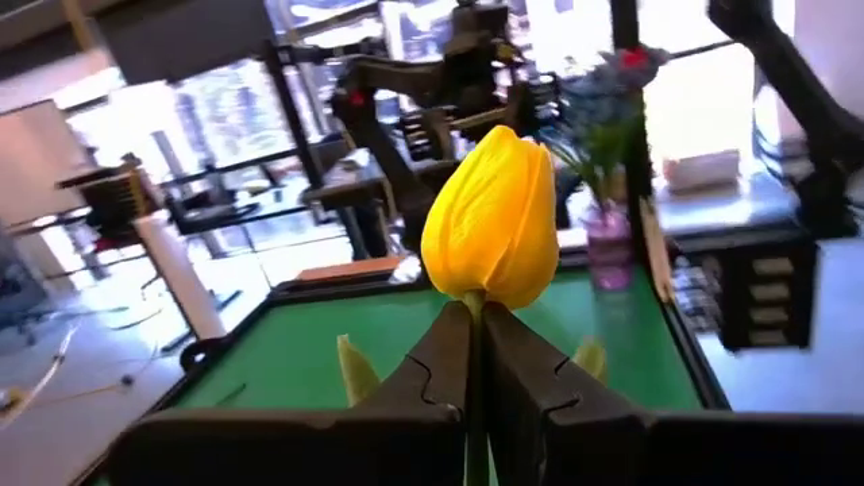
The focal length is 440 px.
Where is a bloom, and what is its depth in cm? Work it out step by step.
Location: (490, 240)
Edges: (434, 203), (553, 226)
Size in pixels = sqrt((553 - 434)^2 + (226 - 203)^2) = 121 px
Physical size ≈ 3.1 cm
Depth = focal length * physical size / size in pixels = 440 * 3.1 / 121 = 11.3 cm
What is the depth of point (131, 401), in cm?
249.6
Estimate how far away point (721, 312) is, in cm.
70.4
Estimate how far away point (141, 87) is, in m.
3.262
